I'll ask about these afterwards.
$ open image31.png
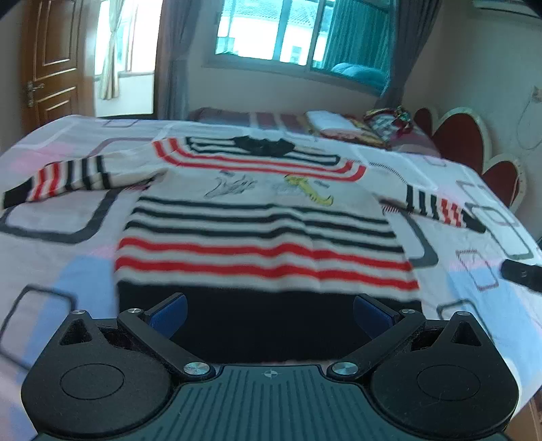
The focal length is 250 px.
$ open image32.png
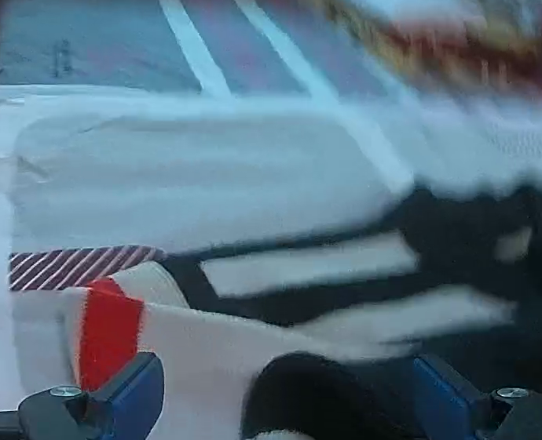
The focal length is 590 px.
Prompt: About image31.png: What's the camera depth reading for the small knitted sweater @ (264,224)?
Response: 392 mm

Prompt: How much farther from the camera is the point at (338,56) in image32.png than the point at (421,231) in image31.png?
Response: 770 mm

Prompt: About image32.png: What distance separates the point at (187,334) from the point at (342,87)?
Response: 974 mm

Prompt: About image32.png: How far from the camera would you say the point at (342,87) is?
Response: 1104 mm

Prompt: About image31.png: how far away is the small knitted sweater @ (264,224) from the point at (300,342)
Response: 192 mm

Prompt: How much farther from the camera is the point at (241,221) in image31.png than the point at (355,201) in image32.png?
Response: 95 mm

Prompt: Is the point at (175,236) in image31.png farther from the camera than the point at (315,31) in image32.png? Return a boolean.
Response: false

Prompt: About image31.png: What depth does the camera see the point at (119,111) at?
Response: 2818 mm

